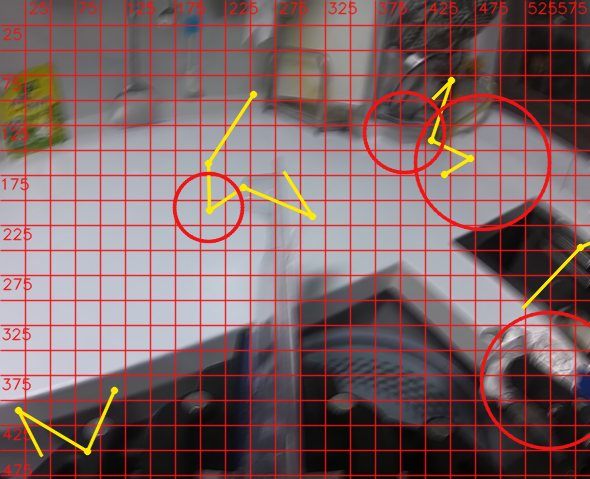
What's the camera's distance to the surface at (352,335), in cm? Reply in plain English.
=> I'd say 29.8 cm.
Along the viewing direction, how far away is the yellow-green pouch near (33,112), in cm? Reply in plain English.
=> I'd say 43.8 cm.
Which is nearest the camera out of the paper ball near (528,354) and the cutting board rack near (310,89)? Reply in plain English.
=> The paper ball, by the look of it.
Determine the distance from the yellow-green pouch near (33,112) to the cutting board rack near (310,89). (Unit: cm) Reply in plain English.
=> Approximately 57.5 cm.
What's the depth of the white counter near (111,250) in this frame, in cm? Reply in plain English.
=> 26.2 cm from the camera.
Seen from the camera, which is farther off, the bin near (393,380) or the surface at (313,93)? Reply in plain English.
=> It's the surface at (313,93).
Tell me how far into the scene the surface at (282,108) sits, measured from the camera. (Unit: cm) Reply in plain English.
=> Somewhere near 70.7 cm.
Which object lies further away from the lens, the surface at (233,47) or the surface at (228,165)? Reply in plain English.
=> The farther one is the surface at (233,47).
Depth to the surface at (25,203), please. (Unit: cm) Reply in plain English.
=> I'd estimate 31.3 cm.
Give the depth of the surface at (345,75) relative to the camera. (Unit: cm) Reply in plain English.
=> 54.4 cm, roughly.
